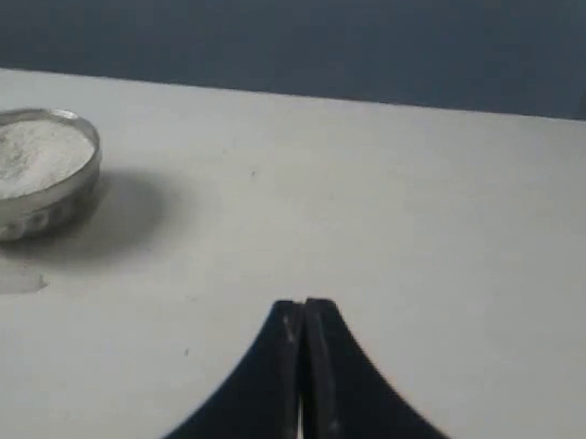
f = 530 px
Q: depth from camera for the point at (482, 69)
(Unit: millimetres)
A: 892
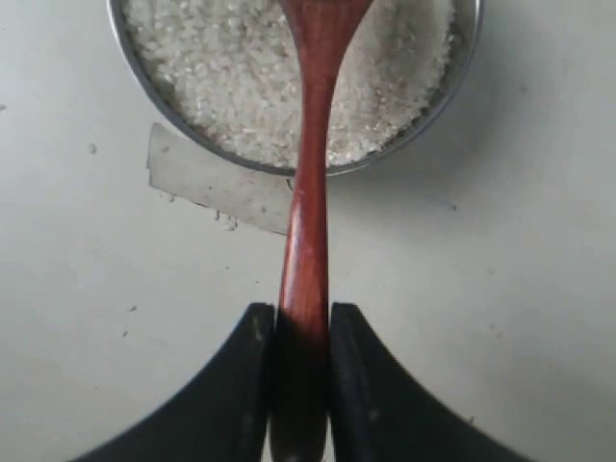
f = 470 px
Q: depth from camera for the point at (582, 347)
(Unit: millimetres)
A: 256
